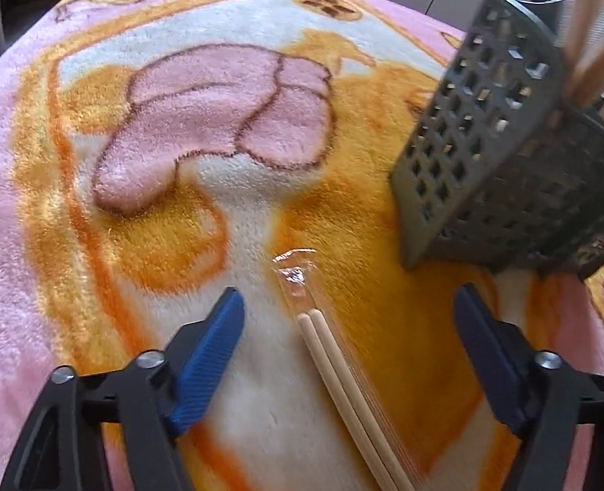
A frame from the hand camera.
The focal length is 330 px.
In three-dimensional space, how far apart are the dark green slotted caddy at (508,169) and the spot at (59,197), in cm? 19.5 cm
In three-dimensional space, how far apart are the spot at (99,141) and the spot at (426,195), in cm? 17.2 cm
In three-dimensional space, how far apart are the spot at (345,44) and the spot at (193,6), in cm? 15.7 cm
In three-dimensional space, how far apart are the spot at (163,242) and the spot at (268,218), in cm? 4.9 cm
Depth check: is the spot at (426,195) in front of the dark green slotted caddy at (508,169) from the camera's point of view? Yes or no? No
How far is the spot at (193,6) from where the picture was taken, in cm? 25.1 cm
